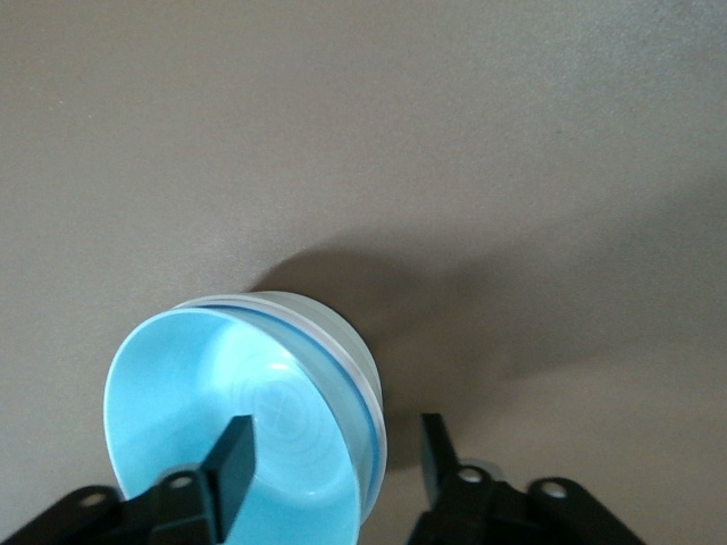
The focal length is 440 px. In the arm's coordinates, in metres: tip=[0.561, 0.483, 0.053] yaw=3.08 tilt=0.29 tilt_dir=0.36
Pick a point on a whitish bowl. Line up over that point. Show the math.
Whitish bowl: pixel (350, 342)
Where the gripper would land: (368, 378)
Offset right in the picture: about -0.004 m
Offset up in the picture: about 0.025 m
Picture right, in the arm's axes = (cos(yaw), sin(yaw)) = (cos(3.08), sin(3.08)) = (-0.998, 0.062)
Picture up, in the arm's axes = (-sin(yaw), cos(yaw)) = (-0.062, -0.998)
Move = offset right * picture right + offset up * picture up = -0.004 * (-0.998, 0.062) + 0.025 * (-0.062, -0.998) = (0.002, -0.025) m
Target = tip + move = (0.561, 0.483) + (0.002, -0.025) = (0.563, 0.458) m
Length of the move = sqrt(0.002^2 + (-0.025)^2) = 0.025 m
Already lined up (within 0.02 m)? 0.025 >= 0.02, so no
